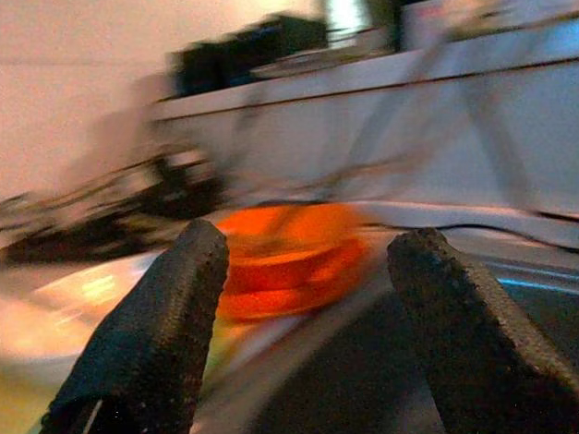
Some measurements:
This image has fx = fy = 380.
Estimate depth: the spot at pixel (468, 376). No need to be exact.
7 centimetres

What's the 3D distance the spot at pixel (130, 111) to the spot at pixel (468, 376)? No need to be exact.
91 centimetres

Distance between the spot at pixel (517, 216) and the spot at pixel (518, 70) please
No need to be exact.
16 centimetres

